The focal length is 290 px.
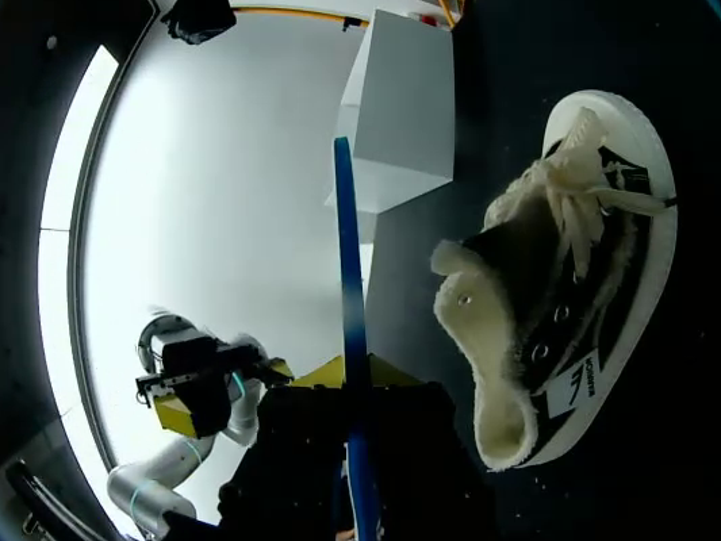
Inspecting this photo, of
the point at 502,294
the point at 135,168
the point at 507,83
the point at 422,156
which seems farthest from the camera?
the point at 135,168

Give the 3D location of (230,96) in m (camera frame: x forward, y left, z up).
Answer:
(1.375, 0.796, 1.050)

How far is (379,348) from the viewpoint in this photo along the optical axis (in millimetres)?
597

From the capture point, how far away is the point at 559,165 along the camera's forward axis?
0.306 ft

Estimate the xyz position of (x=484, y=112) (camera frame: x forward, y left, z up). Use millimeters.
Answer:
(286, -153, 190)

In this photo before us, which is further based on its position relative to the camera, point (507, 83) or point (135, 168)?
point (135, 168)

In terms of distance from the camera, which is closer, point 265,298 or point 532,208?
point 532,208

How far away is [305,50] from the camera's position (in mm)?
1424

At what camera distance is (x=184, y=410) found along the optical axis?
0.147m

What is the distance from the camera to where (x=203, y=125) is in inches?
53.66

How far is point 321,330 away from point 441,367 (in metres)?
1.329

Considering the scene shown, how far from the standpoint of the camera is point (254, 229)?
148.7 centimetres

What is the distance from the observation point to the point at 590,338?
0.335ft

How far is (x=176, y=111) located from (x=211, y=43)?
57.9 cm

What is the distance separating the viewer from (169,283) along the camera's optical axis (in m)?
1.398

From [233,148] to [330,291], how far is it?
1.007m

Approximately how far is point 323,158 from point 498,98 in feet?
4.545

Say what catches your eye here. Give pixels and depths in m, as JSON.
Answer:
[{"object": "shoe", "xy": [560, 287], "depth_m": 0.098}]
